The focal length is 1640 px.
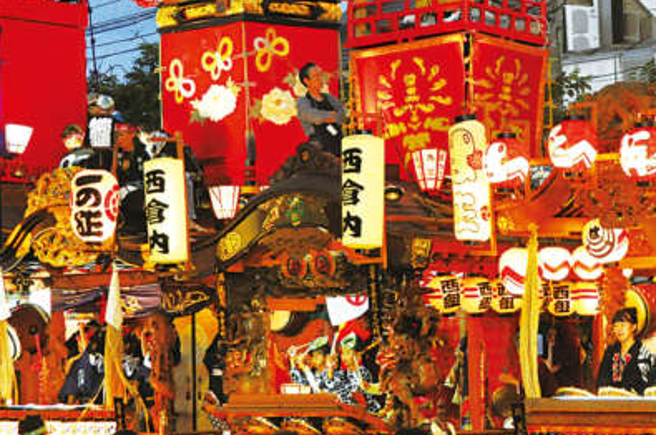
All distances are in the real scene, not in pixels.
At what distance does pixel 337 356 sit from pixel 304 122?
4106 millimetres

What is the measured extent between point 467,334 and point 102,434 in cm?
599

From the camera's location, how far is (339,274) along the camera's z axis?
17.8 metres

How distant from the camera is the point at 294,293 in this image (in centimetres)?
1817

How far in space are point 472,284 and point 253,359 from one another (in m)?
3.71

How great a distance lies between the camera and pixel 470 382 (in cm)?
2098

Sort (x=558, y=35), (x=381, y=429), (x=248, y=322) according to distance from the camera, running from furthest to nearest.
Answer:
(x=558, y=35)
(x=248, y=322)
(x=381, y=429)

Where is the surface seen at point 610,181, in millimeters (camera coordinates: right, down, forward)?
(2725, -345, 15728)

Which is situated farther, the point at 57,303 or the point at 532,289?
the point at 57,303

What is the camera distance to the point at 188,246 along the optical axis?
18060 millimetres

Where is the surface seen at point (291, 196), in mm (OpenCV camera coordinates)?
(-376, -214, 16918)

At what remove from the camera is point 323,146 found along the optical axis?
1940 centimetres

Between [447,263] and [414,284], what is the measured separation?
839mm

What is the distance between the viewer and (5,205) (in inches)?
920

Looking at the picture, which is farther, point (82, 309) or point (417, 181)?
point (82, 309)

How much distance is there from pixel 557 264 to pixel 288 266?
3.03m

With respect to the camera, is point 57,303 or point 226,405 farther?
point 57,303

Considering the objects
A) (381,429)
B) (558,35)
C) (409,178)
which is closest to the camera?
(381,429)

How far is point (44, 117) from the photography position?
2903 centimetres

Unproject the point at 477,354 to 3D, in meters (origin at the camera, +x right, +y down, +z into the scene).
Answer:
(1.93, 1.77, 21.10)

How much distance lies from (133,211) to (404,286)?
4872 millimetres

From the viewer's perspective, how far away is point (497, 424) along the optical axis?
18927 millimetres

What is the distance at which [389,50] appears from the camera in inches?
922
